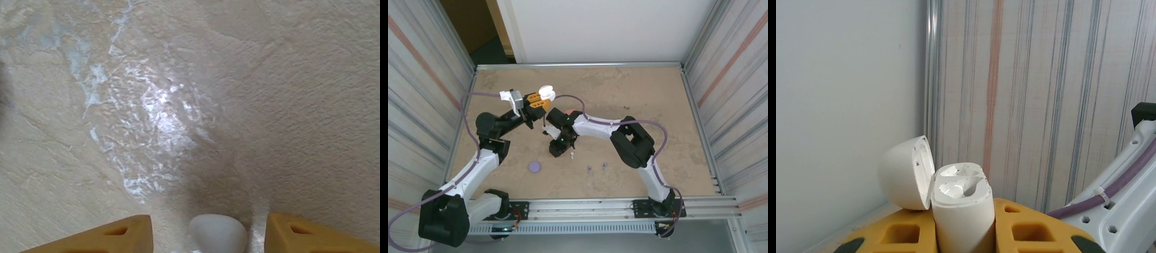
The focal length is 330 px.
The white earbud at (218, 246) appears at a camera distance of 0.089 m.
